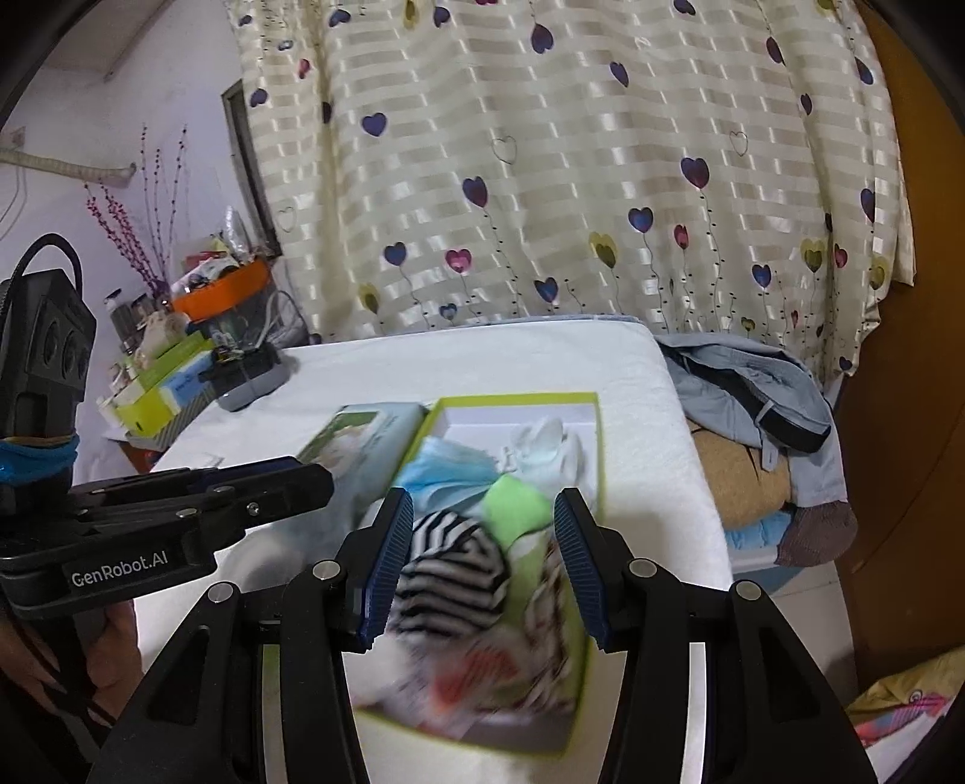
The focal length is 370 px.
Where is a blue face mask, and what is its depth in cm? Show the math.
Location: (447, 474)
Edge pixels: (415, 456), (475, 504)
Span in the image = √((475 − 415)² + (504 − 456)²) = 77 px
Real span ≈ 5.0 cm
Distance = focal length × real span ÷ span in the image = 370 × 5.0 ÷ 77 = 24.0 cm
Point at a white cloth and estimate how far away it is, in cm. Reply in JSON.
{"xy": [655, 499], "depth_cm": 25.1}
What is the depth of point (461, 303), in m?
0.737
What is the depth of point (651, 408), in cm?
33.5
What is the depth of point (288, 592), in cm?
6.5
